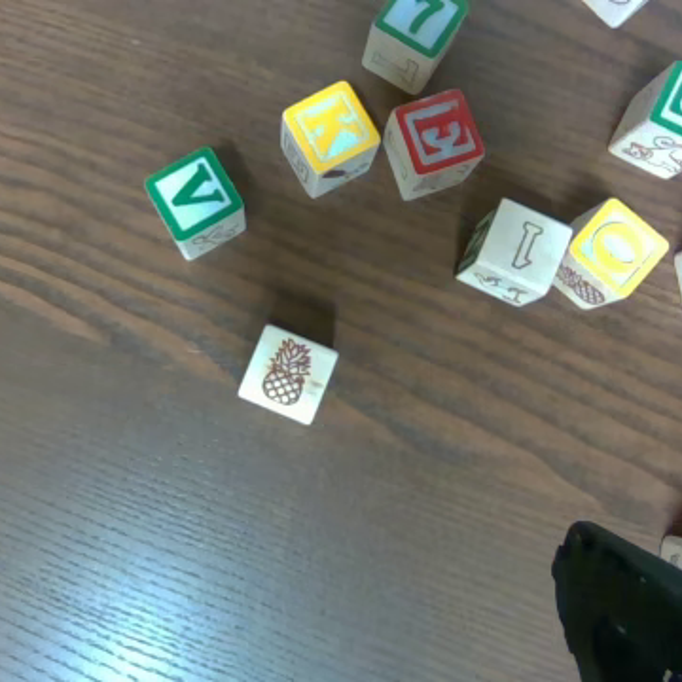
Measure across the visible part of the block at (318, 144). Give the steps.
True size ~ 3.5 cm
Edges: (290, 160), (368, 117)
Apparent size = sqrt((368 - 290)**2 + (160 - 117)**2) = 89 px
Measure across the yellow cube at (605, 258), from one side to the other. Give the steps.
True size ~ 2.9 cm
Edges: (577, 234), (636, 285)
Apparent size = sqrt((636 - 577)**2 + (285 - 234)**2) = 78 px
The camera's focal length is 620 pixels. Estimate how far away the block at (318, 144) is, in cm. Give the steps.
Distance from the camera = focal length * true size / apparent size = 620 * 3.5 / 89 = 24.4 cm
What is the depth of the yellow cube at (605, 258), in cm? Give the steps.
Distance from the camera = focal length * true size / apparent size = 620 * 2.9 / 78 = 23.1 cm
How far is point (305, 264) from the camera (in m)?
0.268
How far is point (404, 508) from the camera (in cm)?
25.6
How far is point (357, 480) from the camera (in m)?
0.257
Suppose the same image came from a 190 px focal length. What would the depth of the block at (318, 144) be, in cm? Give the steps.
Distance from the camera = focal length * true size / apparent size = 190 * 3.5 / 89 = 7.5 cm
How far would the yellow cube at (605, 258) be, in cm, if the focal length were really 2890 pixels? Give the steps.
Distance from the camera = focal length * true size / apparent size = 2890 * 2.9 / 78 = 107.4 cm
